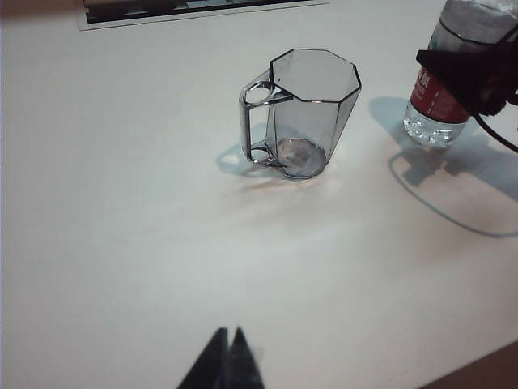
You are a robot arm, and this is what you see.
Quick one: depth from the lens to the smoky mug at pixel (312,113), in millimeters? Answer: 308
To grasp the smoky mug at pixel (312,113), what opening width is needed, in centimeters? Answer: 9.8
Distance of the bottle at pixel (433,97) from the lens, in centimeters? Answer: 37.3
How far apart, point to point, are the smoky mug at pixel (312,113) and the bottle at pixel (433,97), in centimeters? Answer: 14.9
